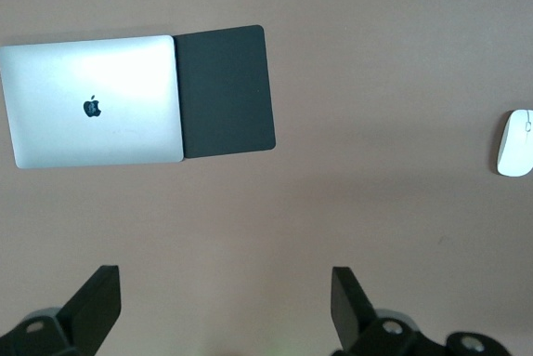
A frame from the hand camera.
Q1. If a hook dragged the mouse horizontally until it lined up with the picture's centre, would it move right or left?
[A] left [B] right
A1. A

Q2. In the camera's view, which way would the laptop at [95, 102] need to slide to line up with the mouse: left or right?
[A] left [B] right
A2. B

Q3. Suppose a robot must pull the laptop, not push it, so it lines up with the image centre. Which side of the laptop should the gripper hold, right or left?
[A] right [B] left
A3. A

